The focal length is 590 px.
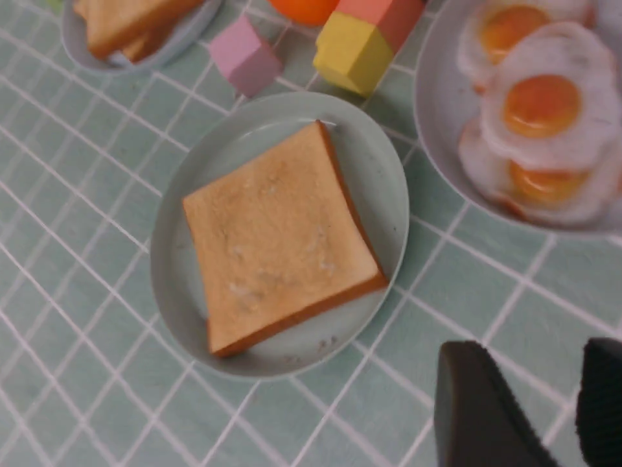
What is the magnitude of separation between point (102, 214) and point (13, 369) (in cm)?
14.1

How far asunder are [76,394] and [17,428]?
61 millimetres

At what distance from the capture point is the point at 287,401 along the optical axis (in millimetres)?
347

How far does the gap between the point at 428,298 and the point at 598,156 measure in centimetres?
11.2

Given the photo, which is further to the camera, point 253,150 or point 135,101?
point 135,101

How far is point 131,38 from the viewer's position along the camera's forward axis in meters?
0.486

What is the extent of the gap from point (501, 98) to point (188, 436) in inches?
10.84

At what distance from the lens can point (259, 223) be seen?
36.3 cm

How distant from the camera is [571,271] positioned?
30.2 cm

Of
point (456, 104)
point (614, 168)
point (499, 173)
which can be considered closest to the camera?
point (614, 168)

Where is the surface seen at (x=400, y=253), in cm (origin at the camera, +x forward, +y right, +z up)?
(33.4, 5.0, -1.2)

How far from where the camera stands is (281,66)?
1.385 ft

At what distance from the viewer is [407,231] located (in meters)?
0.327

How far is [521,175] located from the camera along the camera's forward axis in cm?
31.5

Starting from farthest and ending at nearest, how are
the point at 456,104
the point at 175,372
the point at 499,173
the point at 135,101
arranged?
the point at 135,101, the point at 175,372, the point at 456,104, the point at 499,173

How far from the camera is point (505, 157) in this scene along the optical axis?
1.052 ft

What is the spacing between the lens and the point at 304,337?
0.350 metres

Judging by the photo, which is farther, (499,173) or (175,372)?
(175,372)

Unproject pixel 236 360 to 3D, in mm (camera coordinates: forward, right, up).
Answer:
(362, -46, -79)

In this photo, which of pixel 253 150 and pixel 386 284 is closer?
pixel 386 284

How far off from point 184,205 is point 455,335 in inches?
7.93

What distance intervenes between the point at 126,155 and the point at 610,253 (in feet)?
1.166

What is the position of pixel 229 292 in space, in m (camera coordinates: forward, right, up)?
(0.355, -0.050, -0.036)
